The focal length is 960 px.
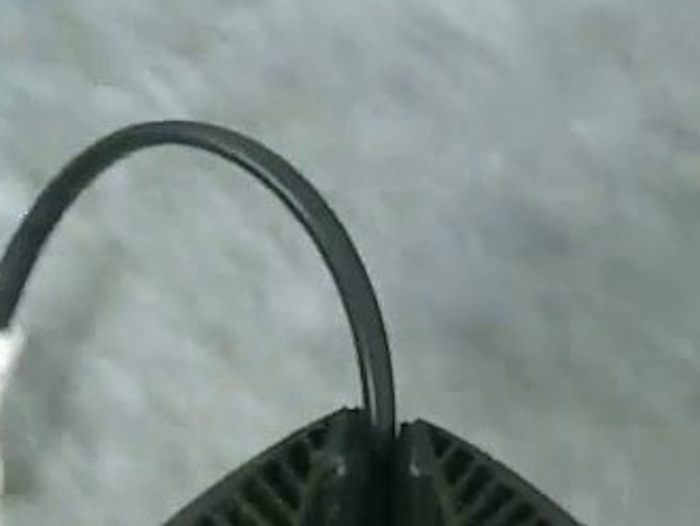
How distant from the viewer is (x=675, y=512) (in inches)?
7.36

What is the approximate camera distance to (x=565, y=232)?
0.632 feet

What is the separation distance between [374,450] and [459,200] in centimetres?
7.7

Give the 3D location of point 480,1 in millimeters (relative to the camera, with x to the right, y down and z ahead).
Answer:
(27, -54, 198)

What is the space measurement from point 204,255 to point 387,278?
0.035 meters

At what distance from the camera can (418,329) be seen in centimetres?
18.7

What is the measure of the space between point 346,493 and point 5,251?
0.092 metres

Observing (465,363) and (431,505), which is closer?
(431,505)

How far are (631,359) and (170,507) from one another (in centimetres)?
9.4

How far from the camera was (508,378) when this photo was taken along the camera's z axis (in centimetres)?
18.7

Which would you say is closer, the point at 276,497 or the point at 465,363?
the point at 276,497

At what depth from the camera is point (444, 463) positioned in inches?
4.58

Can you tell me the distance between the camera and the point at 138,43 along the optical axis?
18.9 cm

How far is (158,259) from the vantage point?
0.608 ft

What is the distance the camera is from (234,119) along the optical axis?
19.0cm

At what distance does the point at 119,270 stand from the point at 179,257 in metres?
0.011

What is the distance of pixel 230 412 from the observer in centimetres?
18.3

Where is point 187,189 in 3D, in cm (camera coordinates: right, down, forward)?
(-3.1, -1.4, 18.7)

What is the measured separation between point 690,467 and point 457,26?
101 millimetres

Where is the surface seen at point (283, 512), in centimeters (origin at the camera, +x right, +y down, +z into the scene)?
(-0.7, 2.8, 10.8)
